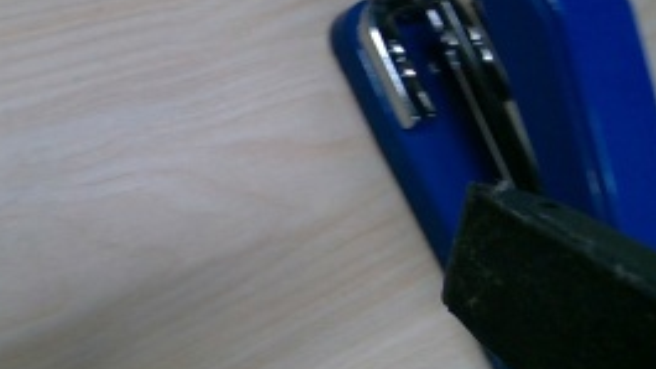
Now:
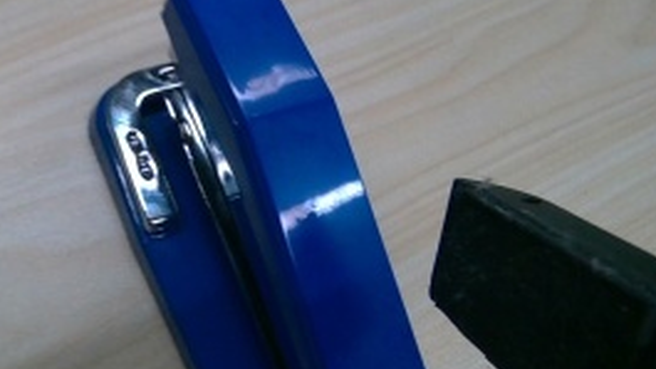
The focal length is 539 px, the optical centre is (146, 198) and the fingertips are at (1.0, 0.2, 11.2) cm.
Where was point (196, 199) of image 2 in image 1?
[455, 101]
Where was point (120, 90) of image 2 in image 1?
[373, 4]
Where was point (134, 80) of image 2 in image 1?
out of view
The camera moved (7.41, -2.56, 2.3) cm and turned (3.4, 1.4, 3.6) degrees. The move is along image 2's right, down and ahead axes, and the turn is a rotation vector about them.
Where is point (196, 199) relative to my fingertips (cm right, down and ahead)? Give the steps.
In image 1: (455, 101)
Lens distortion: small
Corrected for the turn = (455, 101) rotated by (-3.4, -1.4, -3.6) degrees = (429, 116)
Parallax in x = 429 − 196 = 233 px
Pixels from centre = 429 − 146 = 283 px
Depth = (focal length × move right − pixels from centre × move ahead) / parallax = (539 × 7.41 − 283 × 2.3) / 233 = (3993.99 − 650.9) / 233 = 3343.09 / 233 = 14.3 cm
Right of the camera = (x − centre x) × depth / focal length = (196 − 146) × 14.3 / 539 = 1.3 cm
Down from the camera = (y − centre y) × depth / focal length = (199 − 198) × 14.3 / 539 = 0.0 cm
Offset = (right, down, depth) − fingertips = (1.3, 0.0, 14.3) − (1.0, 0.2, 11.2) = (0.3, -0.2, 3.1) cm
Between the fingers? no
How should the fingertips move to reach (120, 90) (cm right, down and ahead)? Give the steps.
In image 1: (373, 4)
Lens distortion: small
Corrected for the turn = (373, 4) rotated by (-3.4, -1.4, -3.6) degrees = (342, 28)
Parallax in x = 342 − 120 = 222 px
Pixels from centre = 342 − 146 = 196 px
Depth = (focal length × move right − pixels from centre × move ahead) / parallax = (539 × 7.41 − 196 × 2.3) / 222 = (3993.99 − 450.8) / 222 = 3543.19 / 222 = 16.0 cm
Right of the camera = (x − centre x) × depth / focal length = (120 − 146) × 16.0 / 539 = -0.8 cm
Down from the camera = (y − centre y) × depth / focal length = (90 − 198) × 16.0 / 539 = -3.2 cm
Offset = (right, down, depth) − fingertips = (-0.8, -3.2, 16.0) − (1.0, 0.2, 11.2) = (-1.8, -3.4, 4.8) cm
Between the fingers? no
